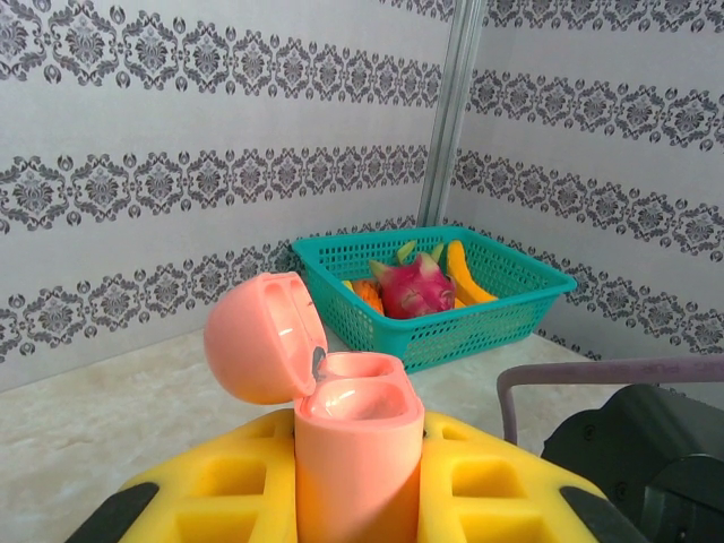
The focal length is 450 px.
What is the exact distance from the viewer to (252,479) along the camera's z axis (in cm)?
7.1

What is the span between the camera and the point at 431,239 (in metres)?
0.78

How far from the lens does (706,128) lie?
560mm

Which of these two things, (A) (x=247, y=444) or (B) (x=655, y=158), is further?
(B) (x=655, y=158)

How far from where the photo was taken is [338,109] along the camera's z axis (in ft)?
2.10

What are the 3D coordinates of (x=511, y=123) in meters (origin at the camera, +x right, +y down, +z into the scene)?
(0.261, -0.251, 0.735)

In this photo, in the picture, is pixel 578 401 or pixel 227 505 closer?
pixel 227 505

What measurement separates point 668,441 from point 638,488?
18mm

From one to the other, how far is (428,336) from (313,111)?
34.0cm

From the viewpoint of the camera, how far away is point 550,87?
2.230ft

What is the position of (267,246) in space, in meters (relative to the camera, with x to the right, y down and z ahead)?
(-0.124, -0.042, 0.637)

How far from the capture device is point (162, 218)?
513mm

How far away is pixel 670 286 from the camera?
625 millimetres

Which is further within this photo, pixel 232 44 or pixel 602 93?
pixel 602 93

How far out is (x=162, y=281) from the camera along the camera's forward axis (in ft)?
1.77

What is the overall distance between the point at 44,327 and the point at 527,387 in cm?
56.4

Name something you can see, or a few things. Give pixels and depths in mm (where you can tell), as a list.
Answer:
- upright pink case [353, 421]
- pink charging case [358, 454]: 65 mm
- frame post [451, 101]: 779 mm

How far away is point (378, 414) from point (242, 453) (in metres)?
0.03
